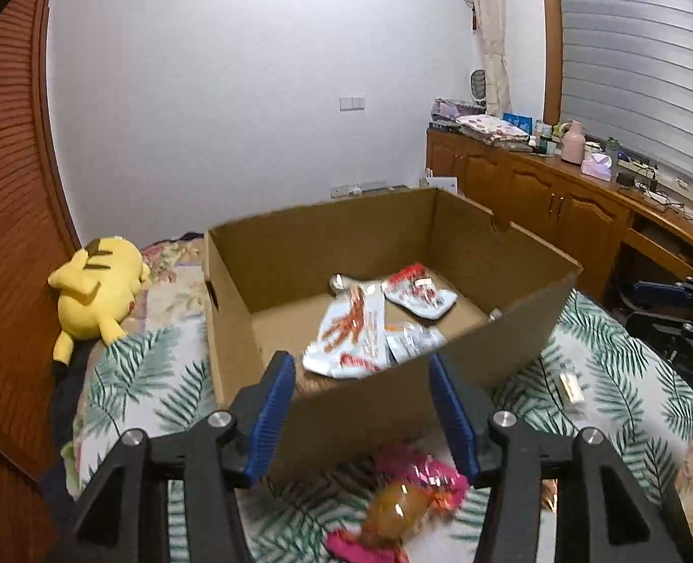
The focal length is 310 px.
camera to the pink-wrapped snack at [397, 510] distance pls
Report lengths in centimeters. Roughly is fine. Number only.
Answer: 16
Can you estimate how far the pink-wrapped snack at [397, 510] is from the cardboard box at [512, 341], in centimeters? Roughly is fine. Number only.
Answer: 16
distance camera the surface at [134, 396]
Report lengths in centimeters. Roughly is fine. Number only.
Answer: 27
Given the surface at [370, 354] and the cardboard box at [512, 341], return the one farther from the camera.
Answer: surface at [370, 354]
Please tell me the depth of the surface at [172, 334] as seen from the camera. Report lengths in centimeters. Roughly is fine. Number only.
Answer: 35
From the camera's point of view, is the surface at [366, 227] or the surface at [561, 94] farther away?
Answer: surface at [561, 94]
